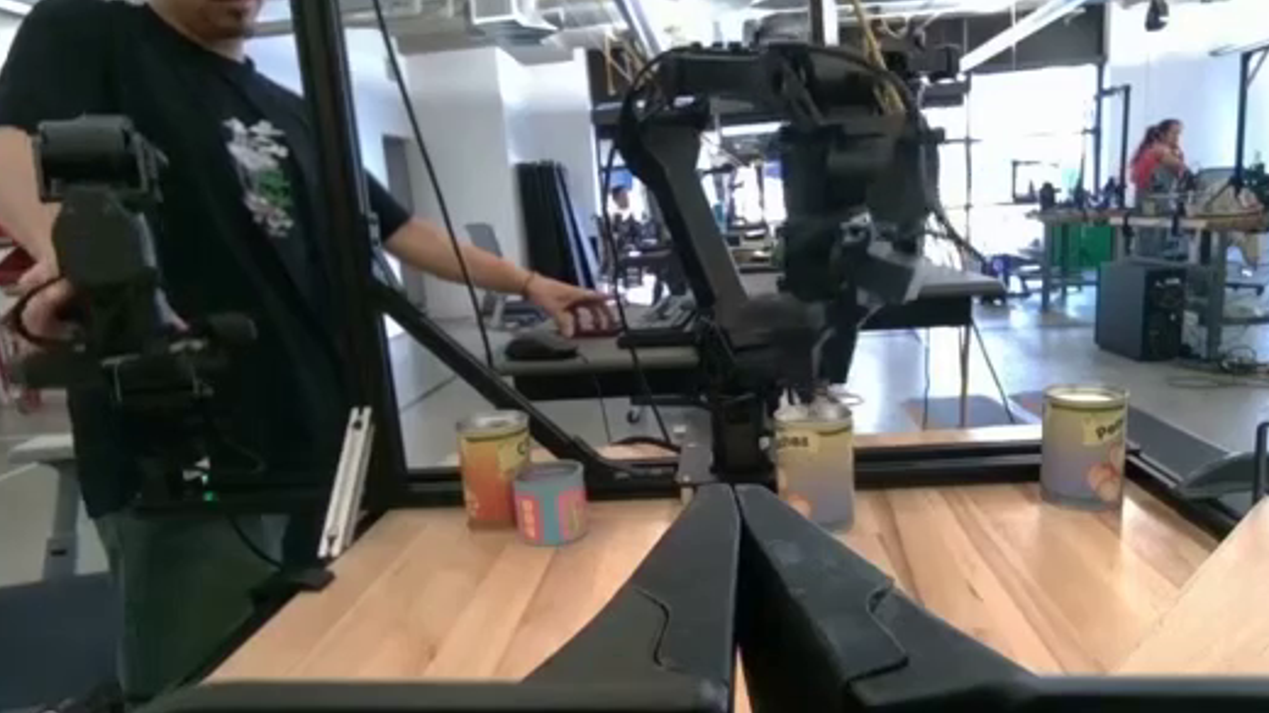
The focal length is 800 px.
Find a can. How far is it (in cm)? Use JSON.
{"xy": [1087, 408], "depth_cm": 66.6}
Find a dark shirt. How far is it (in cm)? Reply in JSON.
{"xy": [103, 59], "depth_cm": 81.6}
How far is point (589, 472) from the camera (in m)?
0.798
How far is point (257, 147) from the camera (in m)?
0.888
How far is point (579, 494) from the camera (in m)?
0.706
